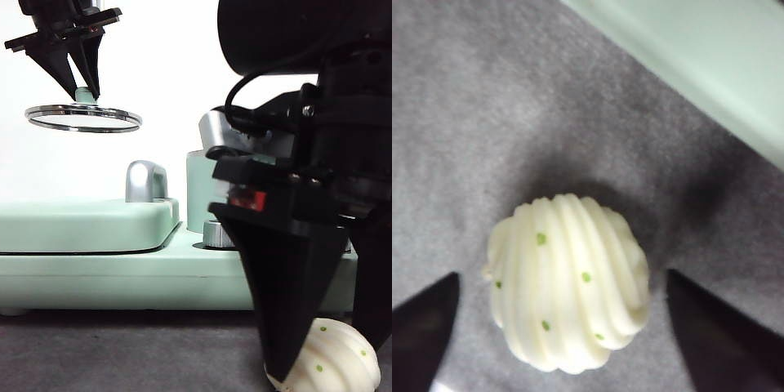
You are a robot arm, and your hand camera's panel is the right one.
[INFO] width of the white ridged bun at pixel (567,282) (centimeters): 5
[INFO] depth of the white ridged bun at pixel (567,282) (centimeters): 10
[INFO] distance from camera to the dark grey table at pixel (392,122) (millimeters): 130
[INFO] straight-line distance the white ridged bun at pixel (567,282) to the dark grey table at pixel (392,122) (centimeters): 8
